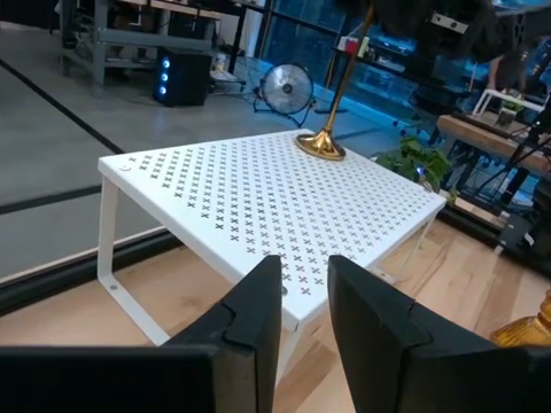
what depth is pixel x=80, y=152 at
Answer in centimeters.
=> 234.2 centimeters.
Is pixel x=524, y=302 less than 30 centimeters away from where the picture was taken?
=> No.
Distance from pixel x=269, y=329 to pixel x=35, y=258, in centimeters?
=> 171.7 centimeters.
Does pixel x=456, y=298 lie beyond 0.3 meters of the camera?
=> Yes.
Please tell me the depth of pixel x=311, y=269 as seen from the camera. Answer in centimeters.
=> 26.2 centimeters.
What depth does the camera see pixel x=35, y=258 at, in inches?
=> 58.1 inches.
